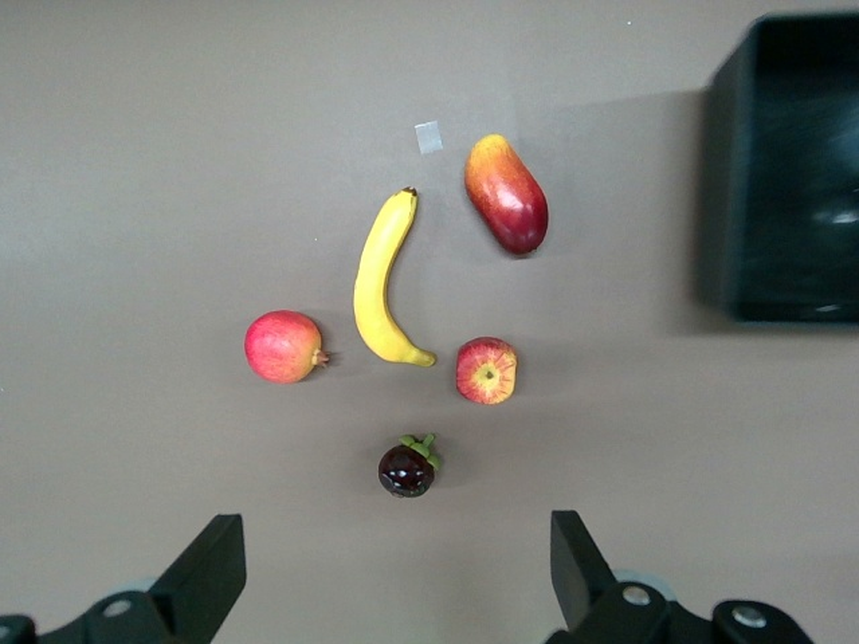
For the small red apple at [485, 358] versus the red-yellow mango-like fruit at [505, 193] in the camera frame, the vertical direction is down.
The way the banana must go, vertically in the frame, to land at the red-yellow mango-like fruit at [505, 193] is up.
